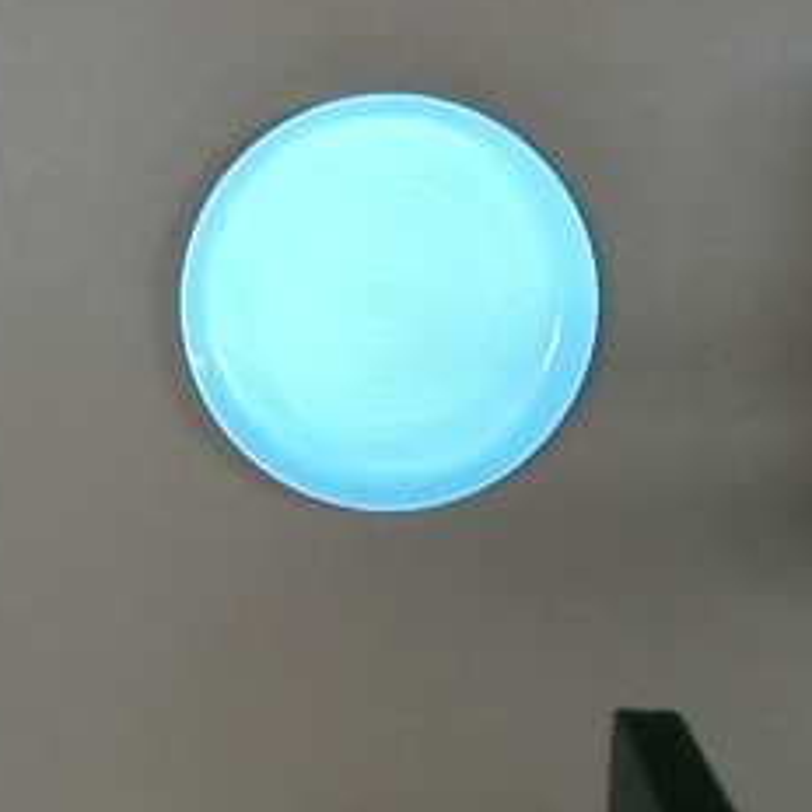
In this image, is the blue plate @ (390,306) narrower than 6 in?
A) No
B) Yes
A
